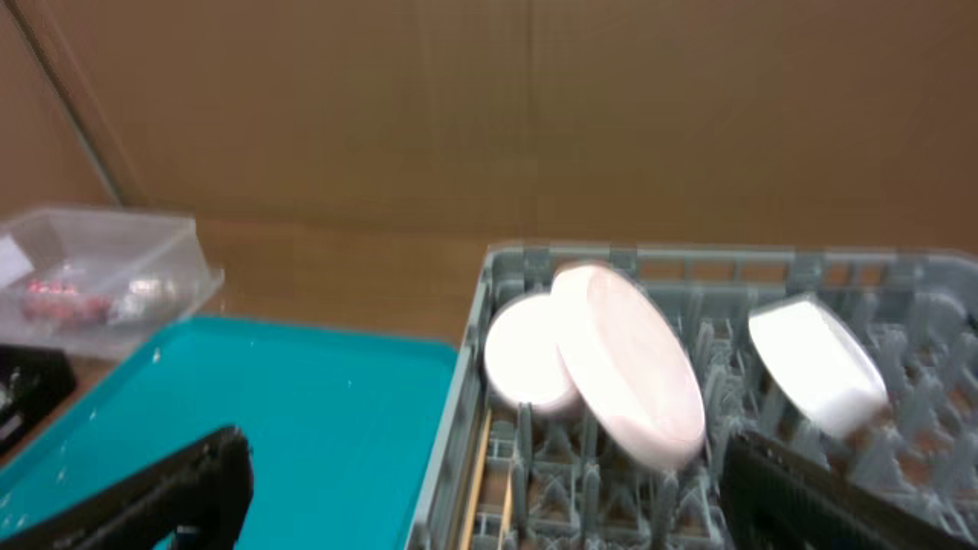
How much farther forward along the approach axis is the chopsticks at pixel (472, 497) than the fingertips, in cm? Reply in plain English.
The remaining forward travel before the fingers are even with the chopsticks at pixel (472, 497) is 22.1 cm.
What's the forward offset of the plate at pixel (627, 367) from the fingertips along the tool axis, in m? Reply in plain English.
Along the tool axis, the plate at pixel (627, 367) sits beyond the tool tip by 0.233 m.
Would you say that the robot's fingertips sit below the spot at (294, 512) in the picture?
No.
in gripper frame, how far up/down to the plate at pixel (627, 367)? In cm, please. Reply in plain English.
For the arm to point straight at the plate at pixel (627, 367), its up/down shift in the gripper frame is 14.4 cm down.
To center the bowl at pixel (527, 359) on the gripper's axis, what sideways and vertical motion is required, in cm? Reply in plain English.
The alignment correction needed for the bowl at pixel (527, 359) in the tool frame is 3.5 cm right and 17.5 cm down.
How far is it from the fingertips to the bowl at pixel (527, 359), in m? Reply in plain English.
From the end effector fingertips to the bowl at pixel (527, 359) it is 0.339 m.
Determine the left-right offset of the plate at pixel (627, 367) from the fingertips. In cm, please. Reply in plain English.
The horizontal offset in the image from the tool tip to the plate at pixel (627, 367) is 10.4 cm right.
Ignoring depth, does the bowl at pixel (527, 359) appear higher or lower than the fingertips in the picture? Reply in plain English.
The bowl at pixel (527, 359) is higher in the picture.
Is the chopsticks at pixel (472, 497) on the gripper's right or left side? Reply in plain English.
With respect to the fingers, the chopsticks at pixel (472, 497) is located on the left.
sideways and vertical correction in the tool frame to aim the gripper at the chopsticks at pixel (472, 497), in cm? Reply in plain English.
Aligning the claw with the chopsticks at pixel (472, 497) in the tool frame takes 1.1 cm left and 26.5 cm down.
